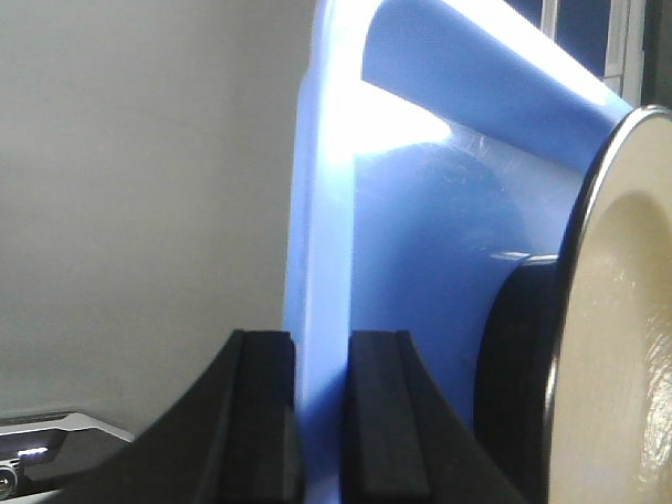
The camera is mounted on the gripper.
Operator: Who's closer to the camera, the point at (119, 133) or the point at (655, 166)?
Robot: point at (655, 166)
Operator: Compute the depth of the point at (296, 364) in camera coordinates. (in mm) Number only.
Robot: 104
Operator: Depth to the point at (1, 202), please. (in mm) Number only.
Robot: 1011
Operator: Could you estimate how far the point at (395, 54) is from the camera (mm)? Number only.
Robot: 153
